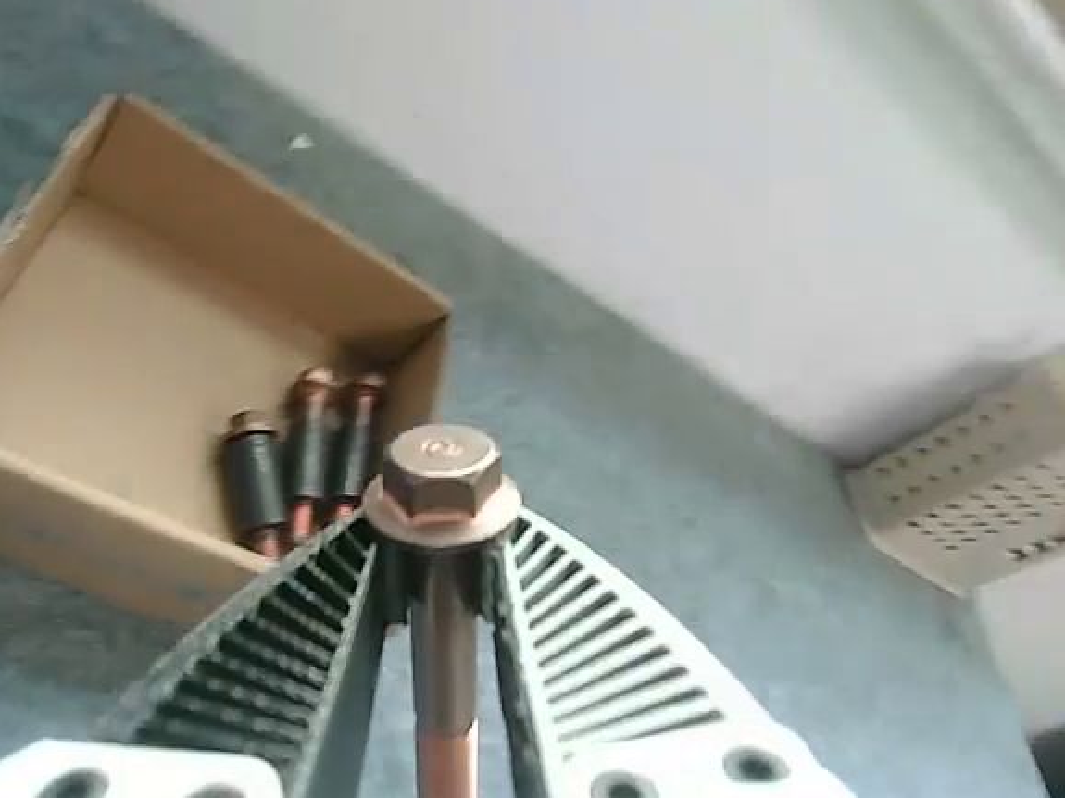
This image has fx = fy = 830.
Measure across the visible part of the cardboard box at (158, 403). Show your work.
Actual size ≈ 15.5 cm
Endpoints: (46, 574), (293, 201)
Size in the image = √((293 − 46)² + (574 − 201)²) = 447 px
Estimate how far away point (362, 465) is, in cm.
32.8
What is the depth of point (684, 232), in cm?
51.7
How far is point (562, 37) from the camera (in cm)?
42.6
